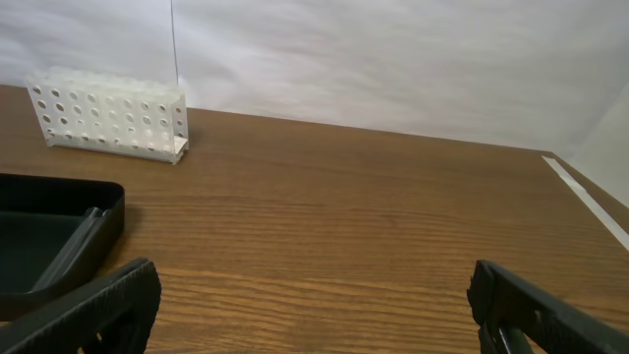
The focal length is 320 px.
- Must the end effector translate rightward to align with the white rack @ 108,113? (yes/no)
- no
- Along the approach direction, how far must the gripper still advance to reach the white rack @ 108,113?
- 12.1 in more.
